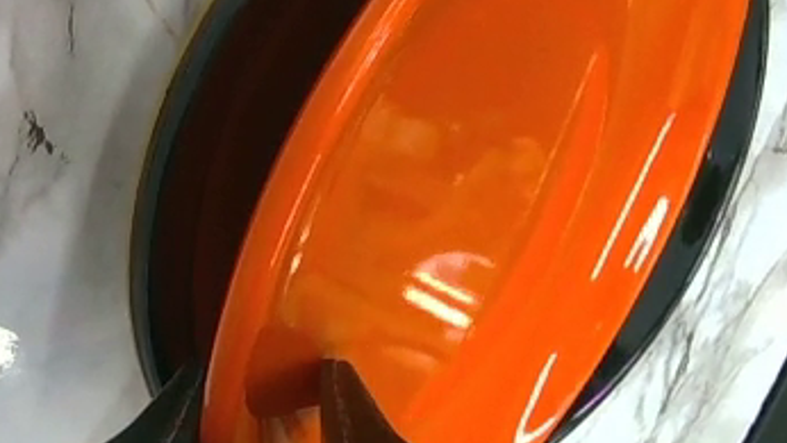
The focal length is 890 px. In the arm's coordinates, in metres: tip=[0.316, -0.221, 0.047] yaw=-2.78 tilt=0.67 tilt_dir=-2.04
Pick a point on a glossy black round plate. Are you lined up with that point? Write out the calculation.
Glossy black round plate: pixel (235, 94)
Where the gripper would land if it went straight down: (270, 377)
Gap right in the image ≈ 0.003 m
Gap up in the image ≈ 0.044 m
Image right, in the arm's axes = (cos(yaw), sin(yaw)) = (cos(-2.78), sin(-2.78)) = (-0.935, -0.354)
Image up, in the arm's axes = (-sin(yaw), cos(yaw)) = (0.354, -0.935)
Move = gap right × image right + gap up × image up = 0.003 × (-0.935, -0.354) + 0.044 × (0.354, -0.935) = (0.013, -0.042) m
Goal = tip + move = (0.316, -0.221) + (0.013, -0.042) = (0.329, -0.263) m
Length of the move = √(0.013² + (-0.042)²) = 0.044 m
Lined up (within 0.02 m)? 0.044 ≥ 0.02, so no
